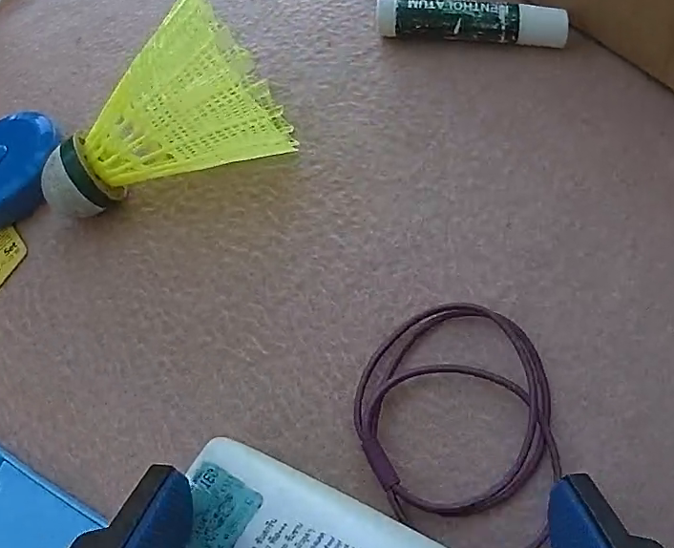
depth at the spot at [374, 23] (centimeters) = 21.5
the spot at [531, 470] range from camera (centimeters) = 12.9
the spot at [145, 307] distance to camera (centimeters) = 16.5
